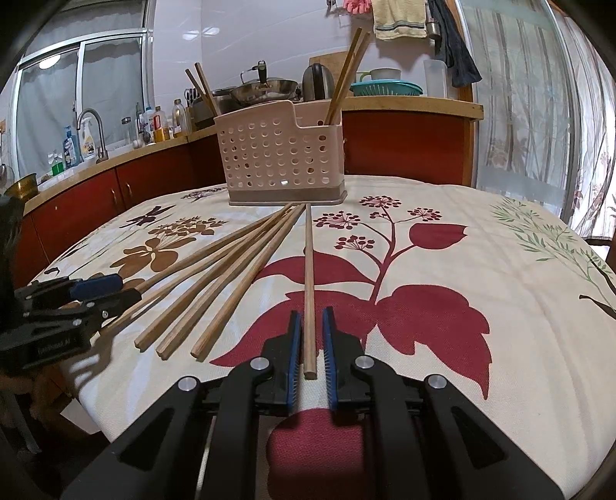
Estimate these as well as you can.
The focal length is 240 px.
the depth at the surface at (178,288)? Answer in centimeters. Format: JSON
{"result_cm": 17.2}
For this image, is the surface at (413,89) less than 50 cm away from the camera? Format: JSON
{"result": false}
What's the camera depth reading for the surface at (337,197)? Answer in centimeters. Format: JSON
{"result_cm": 31.0}
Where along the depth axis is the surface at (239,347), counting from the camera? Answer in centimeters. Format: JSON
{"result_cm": 12.1}
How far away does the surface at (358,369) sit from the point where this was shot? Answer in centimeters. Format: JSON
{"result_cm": 7.4}
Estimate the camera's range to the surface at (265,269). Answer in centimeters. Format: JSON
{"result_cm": 18.5}
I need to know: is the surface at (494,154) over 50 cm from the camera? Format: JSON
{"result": true}
